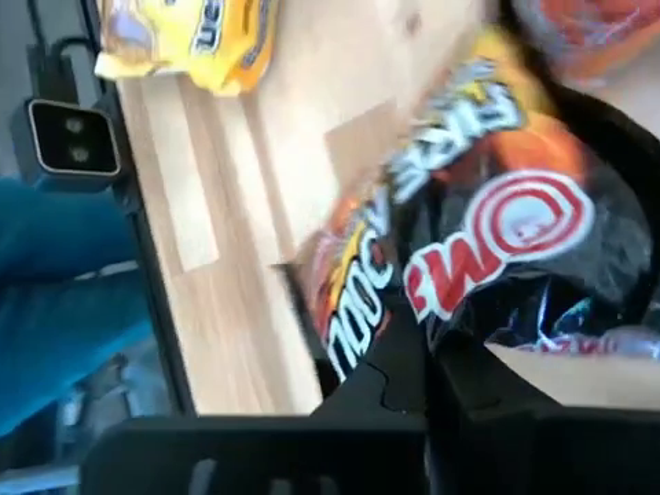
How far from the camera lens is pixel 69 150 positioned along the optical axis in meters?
0.261

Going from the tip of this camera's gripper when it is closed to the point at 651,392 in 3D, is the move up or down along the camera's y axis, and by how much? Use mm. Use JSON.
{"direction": "down", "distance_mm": 30}

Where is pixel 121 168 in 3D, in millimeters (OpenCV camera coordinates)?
(-125, -48, 282)

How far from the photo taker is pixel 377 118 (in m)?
0.190

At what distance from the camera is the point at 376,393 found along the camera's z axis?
0.063 metres

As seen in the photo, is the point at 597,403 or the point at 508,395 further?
the point at 597,403

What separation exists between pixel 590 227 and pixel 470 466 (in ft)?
0.152

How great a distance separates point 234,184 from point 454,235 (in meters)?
0.174

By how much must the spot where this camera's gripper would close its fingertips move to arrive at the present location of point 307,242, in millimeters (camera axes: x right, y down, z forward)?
(-31, -21, 107)

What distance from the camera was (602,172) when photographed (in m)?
0.076

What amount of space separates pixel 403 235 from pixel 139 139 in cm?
24.0

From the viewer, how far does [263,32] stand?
208 mm

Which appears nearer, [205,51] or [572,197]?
[572,197]

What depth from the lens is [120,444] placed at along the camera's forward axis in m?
0.036

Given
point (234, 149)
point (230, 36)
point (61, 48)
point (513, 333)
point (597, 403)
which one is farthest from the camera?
point (61, 48)

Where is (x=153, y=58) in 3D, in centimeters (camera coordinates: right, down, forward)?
(-8.4, -9.0, 22.0)

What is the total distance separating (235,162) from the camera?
0.787 ft

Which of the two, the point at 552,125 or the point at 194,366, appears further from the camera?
the point at 194,366

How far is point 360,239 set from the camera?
10.7cm

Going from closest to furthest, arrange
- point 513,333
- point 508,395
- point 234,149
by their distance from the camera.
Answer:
point 508,395, point 513,333, point 234,149

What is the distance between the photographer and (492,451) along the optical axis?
0.170 feet

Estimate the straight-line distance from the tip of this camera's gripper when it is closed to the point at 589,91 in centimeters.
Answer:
10.5

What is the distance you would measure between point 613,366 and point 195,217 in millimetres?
216

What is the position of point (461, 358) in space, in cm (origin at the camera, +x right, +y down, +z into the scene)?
(2.3, 1.9, 7.4)

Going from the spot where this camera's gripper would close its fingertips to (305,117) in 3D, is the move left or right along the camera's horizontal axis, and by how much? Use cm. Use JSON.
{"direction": "left", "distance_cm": 3.2}

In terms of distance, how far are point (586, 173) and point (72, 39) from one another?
0.334 metres
